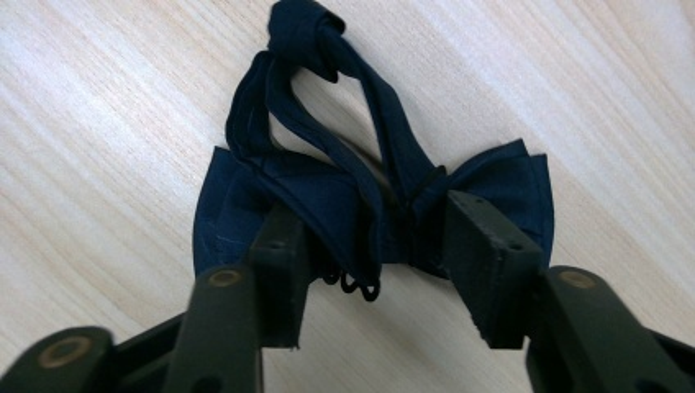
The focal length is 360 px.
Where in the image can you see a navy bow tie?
[328,187]

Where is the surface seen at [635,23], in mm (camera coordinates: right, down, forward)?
(99, -59, 121)

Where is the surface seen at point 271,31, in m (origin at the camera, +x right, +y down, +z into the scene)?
(-0.022, -0.049, 0.105)

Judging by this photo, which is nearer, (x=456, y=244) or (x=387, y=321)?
(x=456, y=244)

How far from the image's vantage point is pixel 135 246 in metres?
0.12

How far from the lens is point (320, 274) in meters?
0.10

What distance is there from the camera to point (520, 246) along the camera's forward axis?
7.0 cm

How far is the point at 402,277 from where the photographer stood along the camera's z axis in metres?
0.13

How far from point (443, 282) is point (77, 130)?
0.444ft

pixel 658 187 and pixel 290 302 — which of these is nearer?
pixel 290 302

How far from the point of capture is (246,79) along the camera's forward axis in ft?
0.35

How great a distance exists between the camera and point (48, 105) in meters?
0.12

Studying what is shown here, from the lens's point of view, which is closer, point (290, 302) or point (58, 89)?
point (290, 302)

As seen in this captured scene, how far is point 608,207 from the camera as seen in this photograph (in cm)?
12.7

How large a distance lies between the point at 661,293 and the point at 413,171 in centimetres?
11.2

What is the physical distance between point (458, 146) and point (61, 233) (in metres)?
0.14

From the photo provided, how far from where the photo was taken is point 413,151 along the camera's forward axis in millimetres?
101

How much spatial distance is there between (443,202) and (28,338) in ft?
0.49
